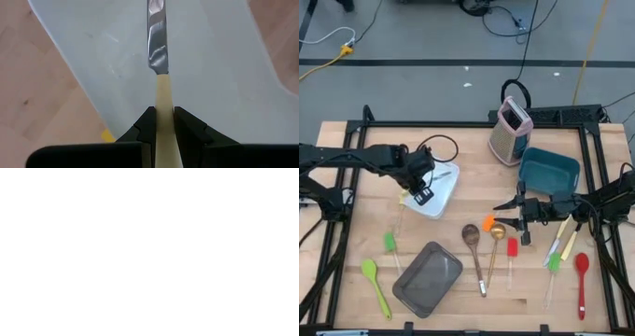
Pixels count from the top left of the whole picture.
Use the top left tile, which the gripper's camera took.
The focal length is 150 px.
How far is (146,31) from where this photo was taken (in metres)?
0.169

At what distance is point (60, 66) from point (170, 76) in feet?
0.407

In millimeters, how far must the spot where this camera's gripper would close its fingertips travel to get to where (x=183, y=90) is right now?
78

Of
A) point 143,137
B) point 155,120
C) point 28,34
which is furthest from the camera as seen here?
point 28,34

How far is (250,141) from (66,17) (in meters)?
0.268

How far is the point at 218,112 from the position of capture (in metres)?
0.188

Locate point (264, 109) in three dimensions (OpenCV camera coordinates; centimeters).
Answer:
(14.7, 3.1, 19.3)

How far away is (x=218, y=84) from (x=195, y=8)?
9.3 centimetres

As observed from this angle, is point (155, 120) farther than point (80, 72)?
No

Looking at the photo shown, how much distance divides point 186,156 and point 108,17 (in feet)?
0.511

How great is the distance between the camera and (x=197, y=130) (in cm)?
6.9

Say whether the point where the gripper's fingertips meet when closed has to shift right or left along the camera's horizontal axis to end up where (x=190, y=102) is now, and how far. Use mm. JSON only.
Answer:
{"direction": "right", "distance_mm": 38}

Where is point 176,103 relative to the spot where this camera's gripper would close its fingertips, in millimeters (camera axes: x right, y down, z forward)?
(21, 2, 73)

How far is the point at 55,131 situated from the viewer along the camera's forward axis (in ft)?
0.578

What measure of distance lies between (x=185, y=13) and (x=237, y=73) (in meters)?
0.095

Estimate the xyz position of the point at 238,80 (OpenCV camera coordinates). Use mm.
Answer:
(108, -7, 185)

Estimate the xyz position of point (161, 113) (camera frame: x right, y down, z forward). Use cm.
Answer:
(0.7, 1.8, 9.9)

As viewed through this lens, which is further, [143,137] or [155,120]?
[155,120]

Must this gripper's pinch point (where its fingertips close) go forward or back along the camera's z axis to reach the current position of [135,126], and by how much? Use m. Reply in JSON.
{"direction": "back", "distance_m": 0.035}

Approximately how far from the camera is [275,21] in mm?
180

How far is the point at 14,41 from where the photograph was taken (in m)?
0.161

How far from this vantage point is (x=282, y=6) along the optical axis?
17.9 centimetres

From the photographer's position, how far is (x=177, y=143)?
95 millimetres

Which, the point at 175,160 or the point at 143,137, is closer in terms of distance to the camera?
the point at 143,137

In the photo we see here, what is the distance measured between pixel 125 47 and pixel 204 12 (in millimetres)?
99

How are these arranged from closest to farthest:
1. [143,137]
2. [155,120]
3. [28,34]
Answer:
[143,137]
[155,120]
[28,34]

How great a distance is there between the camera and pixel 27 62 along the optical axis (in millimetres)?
165
